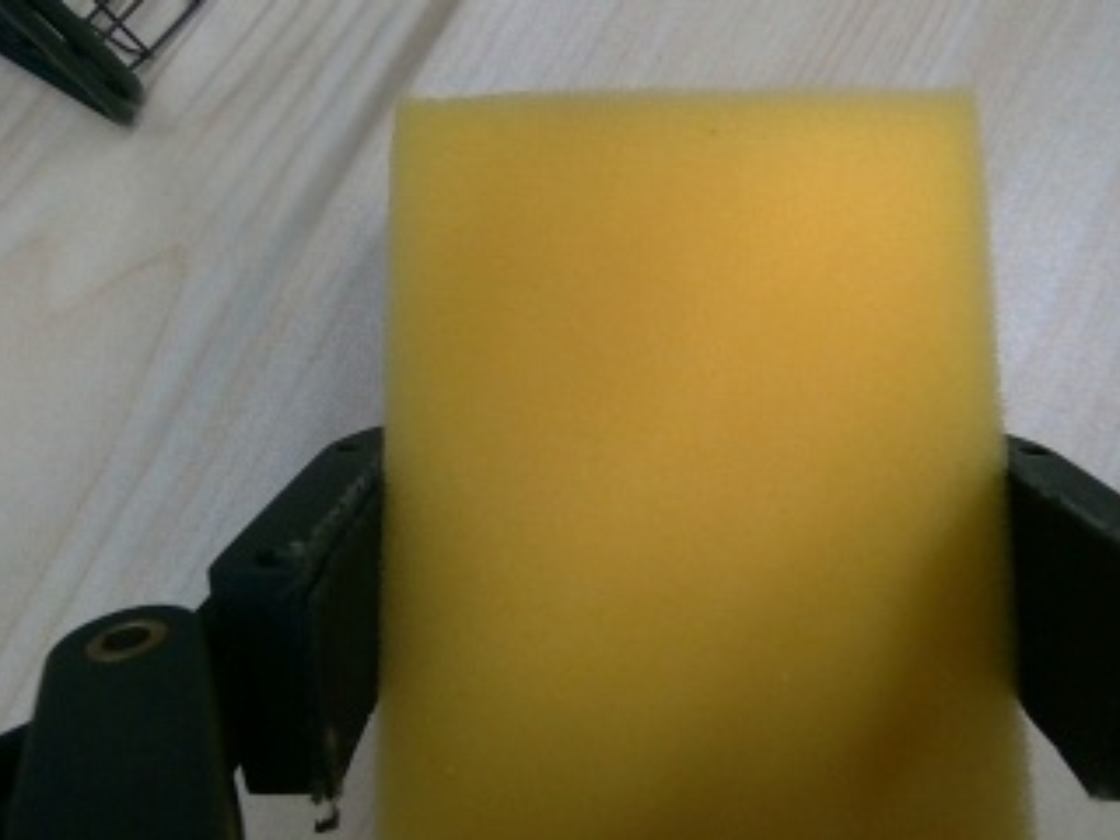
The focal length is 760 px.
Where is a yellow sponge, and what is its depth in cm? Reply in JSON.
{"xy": [698, 652], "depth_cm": 7.9}
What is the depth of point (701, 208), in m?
0.083
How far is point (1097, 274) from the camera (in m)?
0.128
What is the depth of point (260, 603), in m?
0.064
